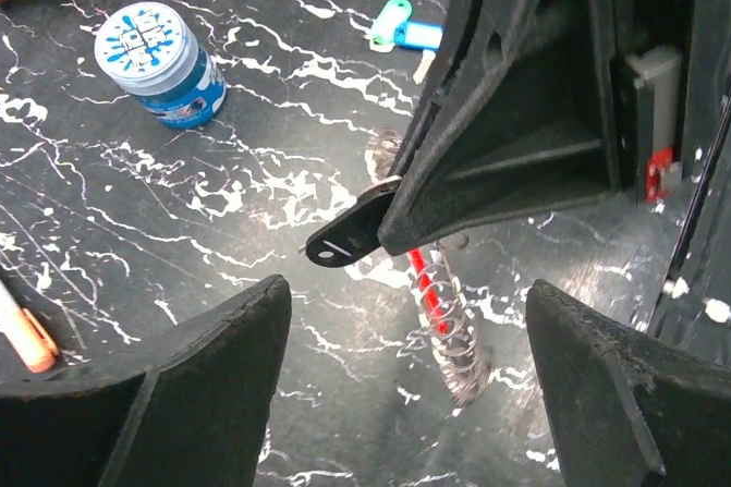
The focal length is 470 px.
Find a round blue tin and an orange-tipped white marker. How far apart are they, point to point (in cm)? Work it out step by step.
Round blue tin: pixel (151, 57), depth ~ 31.7 cm
Orange-tipped white marker: pixel (33, 344), depth ~ 31.8 cm
Difference in the image plane ~ 21.2 cm
Depth difference = 31.8 - 31.7 = 0.1 cm
Straight-line distance = sqrt(difference in the image plane**2 + depth difference**2) = sqrt(21.2**2 + 0.1**2) = 21.2 cm
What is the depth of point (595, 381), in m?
0.091
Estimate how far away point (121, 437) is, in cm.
6.3
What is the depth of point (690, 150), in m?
0.128
